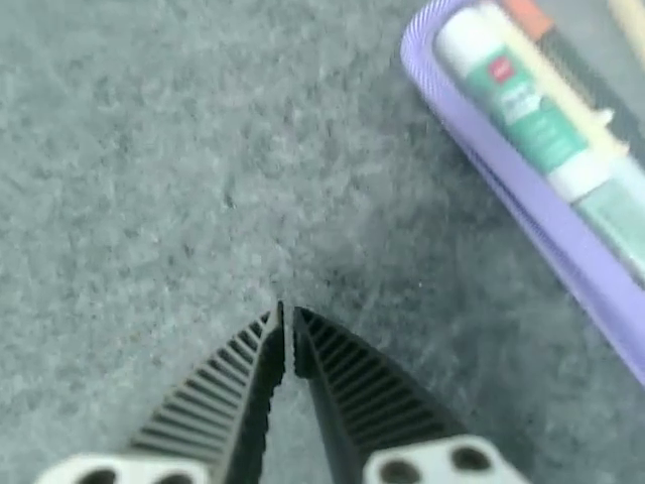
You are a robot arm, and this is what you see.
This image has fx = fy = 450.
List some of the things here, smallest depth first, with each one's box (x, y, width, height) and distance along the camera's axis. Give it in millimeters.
purple pencil case: [401, 0, 244, 384], 150 mm
green glue stick: [434, 7, 211, 273], 159 mm
beige wooden stick: [479, 1, 150, 159], 164 mm

